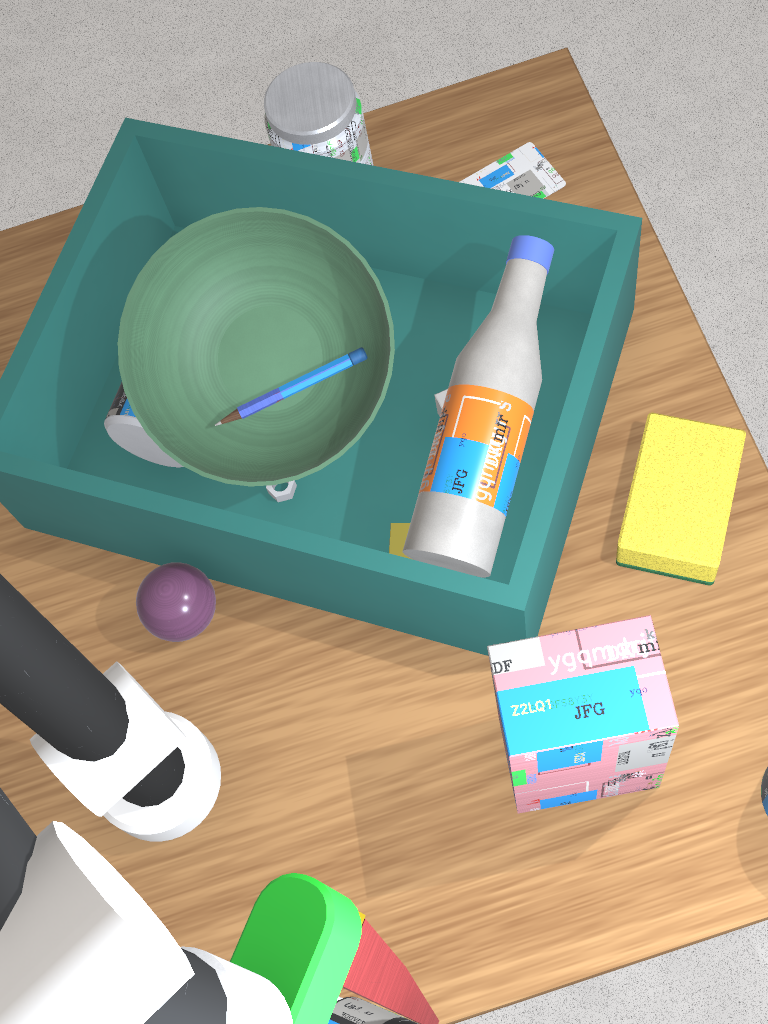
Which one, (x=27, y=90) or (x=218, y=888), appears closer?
(x=218, y=888)

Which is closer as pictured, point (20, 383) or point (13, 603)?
point (13, 603)

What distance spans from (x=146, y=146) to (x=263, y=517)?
0.298 meters

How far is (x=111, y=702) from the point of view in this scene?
0.785 meters

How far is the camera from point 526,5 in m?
2.400

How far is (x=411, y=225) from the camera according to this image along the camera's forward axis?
1.016 metres

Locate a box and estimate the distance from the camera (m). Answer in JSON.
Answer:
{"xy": [584, 713], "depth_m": 0.761}

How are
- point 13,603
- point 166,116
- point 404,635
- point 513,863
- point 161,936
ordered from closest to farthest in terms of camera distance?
point 161,936
point 13,603
point 513,863
point 404,635
point 166,116

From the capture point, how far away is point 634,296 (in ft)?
3.372

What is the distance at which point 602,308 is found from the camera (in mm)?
915

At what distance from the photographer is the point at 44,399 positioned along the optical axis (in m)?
0.990

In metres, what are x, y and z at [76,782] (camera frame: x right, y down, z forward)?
(-0.181, 0.159, 0.796)

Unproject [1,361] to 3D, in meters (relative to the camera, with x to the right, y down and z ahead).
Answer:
(-0.312, -0.123, 1.101)

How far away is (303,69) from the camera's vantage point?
3.433 feet

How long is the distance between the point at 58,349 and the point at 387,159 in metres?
0.332

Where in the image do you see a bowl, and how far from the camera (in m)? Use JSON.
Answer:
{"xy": [251, 340], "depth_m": 0.995}

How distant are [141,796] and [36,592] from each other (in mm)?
213

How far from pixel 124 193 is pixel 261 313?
0.149 metres

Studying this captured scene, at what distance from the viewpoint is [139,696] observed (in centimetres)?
80.8
